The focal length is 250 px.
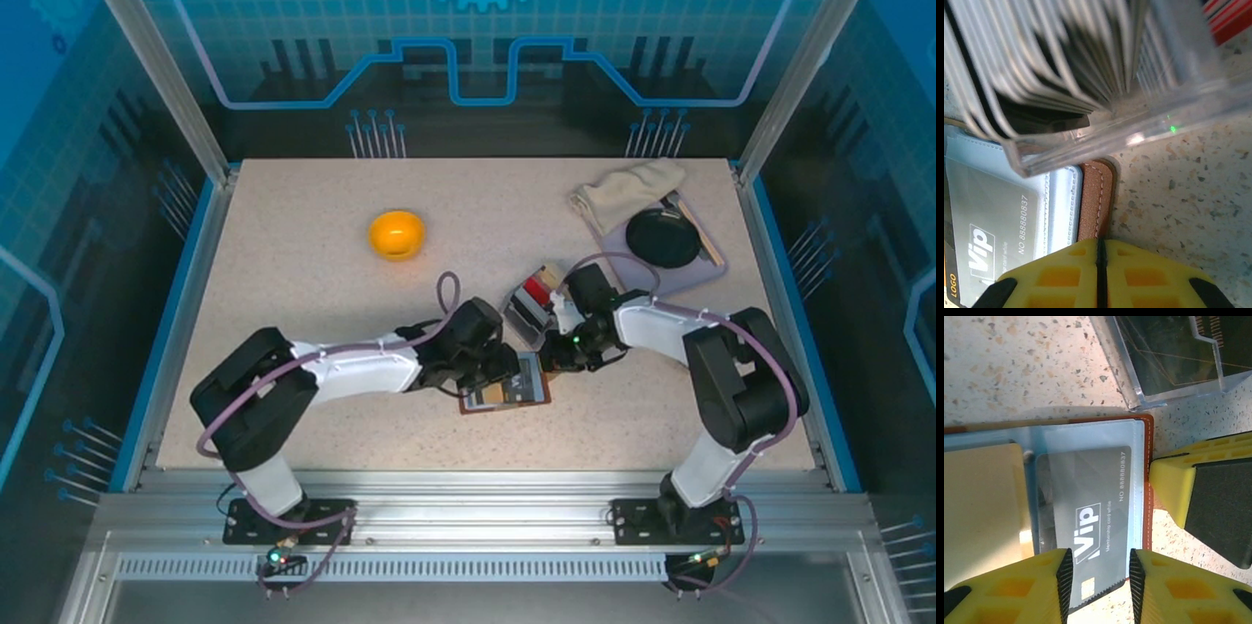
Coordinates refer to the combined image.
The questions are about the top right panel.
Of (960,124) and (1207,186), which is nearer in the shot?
(1207,186)

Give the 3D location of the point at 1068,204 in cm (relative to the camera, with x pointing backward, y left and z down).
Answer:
(-9.1, 1.1, 1.8)

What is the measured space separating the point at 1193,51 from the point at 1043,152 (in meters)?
0.060

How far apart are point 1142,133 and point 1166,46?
0.026 m

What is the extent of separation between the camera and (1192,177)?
7.5 cm

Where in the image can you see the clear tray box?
(1084, 138)

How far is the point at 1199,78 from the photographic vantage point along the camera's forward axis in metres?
0.063

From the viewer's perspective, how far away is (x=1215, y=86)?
6.4 cm

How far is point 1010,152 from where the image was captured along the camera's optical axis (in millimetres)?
99

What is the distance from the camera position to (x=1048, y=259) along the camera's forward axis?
2.82 inches

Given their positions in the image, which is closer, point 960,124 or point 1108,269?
point 1108,269

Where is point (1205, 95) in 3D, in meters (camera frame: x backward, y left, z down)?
(-0.065, -0.028, -0.015)

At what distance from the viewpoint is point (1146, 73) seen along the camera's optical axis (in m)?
0.068

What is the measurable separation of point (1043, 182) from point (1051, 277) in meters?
0.034

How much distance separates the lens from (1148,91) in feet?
0.231

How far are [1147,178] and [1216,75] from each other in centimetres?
3.6

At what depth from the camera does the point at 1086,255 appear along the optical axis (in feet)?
0.243
